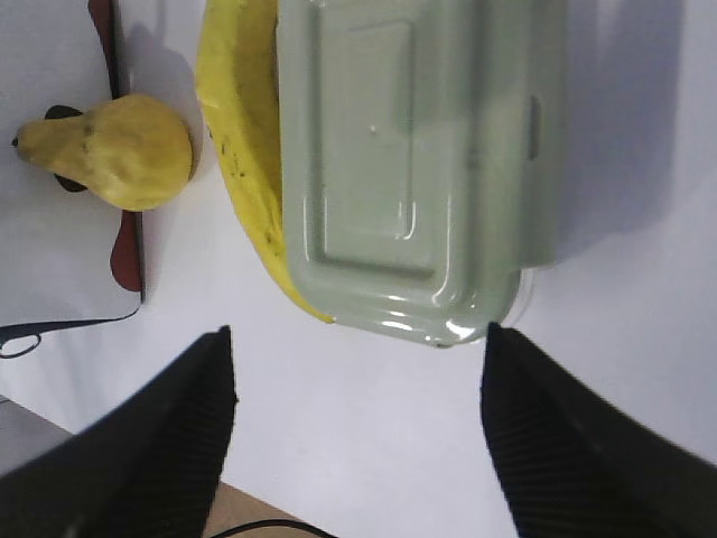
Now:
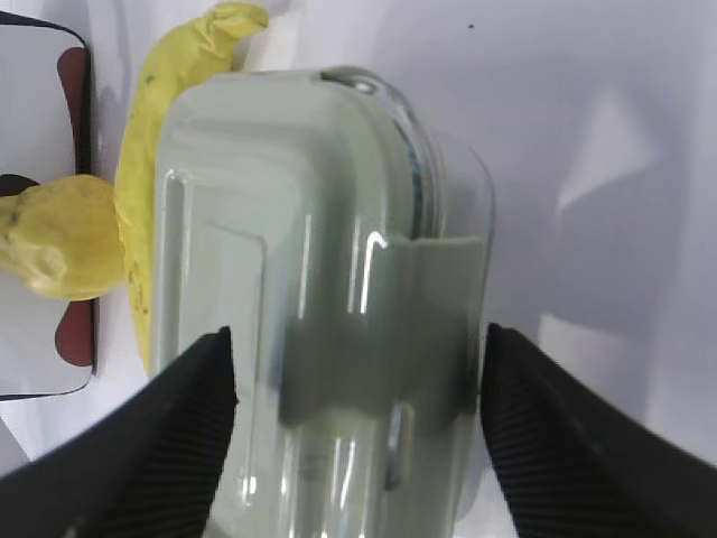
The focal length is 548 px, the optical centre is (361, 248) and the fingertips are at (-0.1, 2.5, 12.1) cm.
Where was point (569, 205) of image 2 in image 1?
out of view
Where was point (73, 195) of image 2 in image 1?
[138, 107]
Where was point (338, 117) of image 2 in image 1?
out of view
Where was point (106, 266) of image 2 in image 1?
[173, 169]
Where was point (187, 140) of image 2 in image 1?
out of view
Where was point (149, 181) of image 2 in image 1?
[232, 62]
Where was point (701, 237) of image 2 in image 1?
out of view
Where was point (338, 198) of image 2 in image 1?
out of view
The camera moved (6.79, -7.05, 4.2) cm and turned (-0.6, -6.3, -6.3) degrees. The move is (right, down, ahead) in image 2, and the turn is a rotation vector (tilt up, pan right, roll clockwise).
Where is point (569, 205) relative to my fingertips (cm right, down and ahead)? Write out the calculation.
Same point in image 1: out of view, so can't triangulate
Estimated depth: about 13.8 cm
Right of the camera = (x - centre x) * depth / focal length = (569 - 361) * 13.8 / 548 = 5.2 cm
Down from the camera = (y - centre y) * depth / focal length = (205 - 248) * 13.8 / 548 = -1.1 cm
Offset = (right, down, depth) - fingertips = (5.2, -1.1, 13.8) - (-0.1, 2.5, 12.1) = (5.3, -3.6, 1.7) cm
Is that point where the fingertips would close? no
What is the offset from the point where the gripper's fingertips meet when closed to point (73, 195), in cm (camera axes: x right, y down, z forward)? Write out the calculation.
Same point in image 1: (138, 107)
Lens distortion: small
Corrected for the turn = (138, 107) rotated by (0.6, 6.3, 6.3) degrees = (221, 86)
Parallax in x = 221 - 73 = 148 px
Pixels from centre = 221 - 361 = -140 px
Depth = (focal length * move right - pixels from centre * move ahead) / parallax = (548 * 6.79 - (-140) * 4.2) / 148 = (3720.92 - (-588)) / 148 = 4308.92 / 148 = 29.1 cm
Right of the camera: about -15.1 cm
Down from the camera: about -2.8 cm
Offset = (right, down, depth) - fingertips = (-15.1, -2.8, 29.1) - (-0.1, 2.5, 12.1) = (-15.0, -5.3, 17.0) cm
Is that point where the fingertips would close? no
